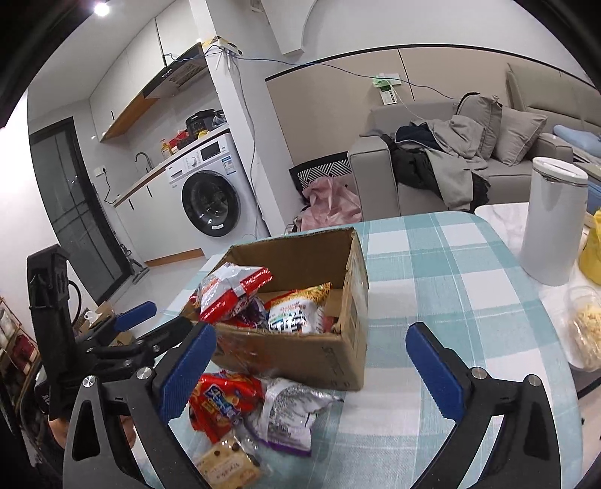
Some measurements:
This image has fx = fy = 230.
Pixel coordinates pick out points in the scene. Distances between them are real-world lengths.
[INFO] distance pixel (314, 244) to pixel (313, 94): 244.7 cm
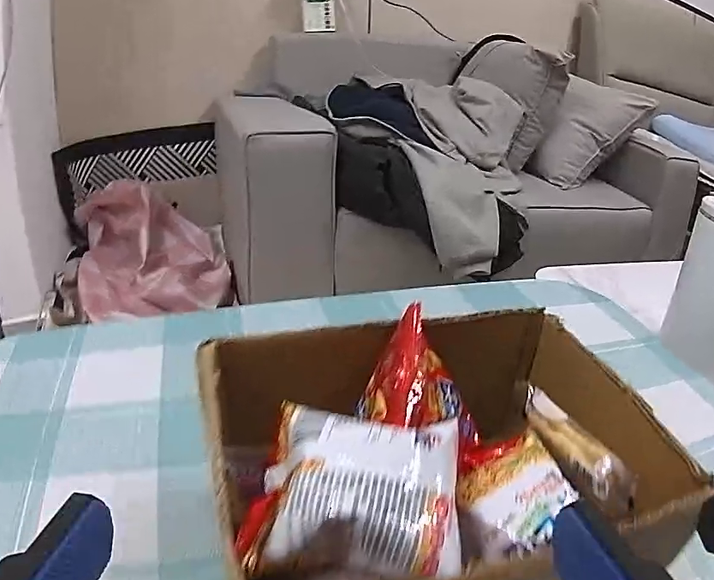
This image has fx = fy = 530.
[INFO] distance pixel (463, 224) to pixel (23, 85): 154.9 cm
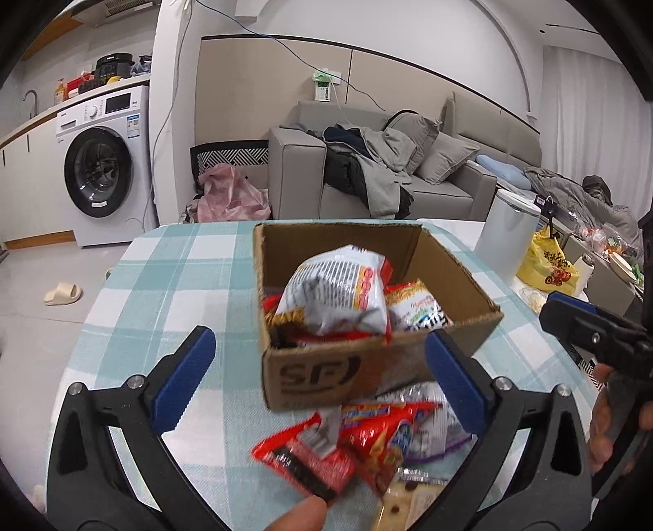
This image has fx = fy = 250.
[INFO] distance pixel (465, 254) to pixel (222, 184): 209.3 cm
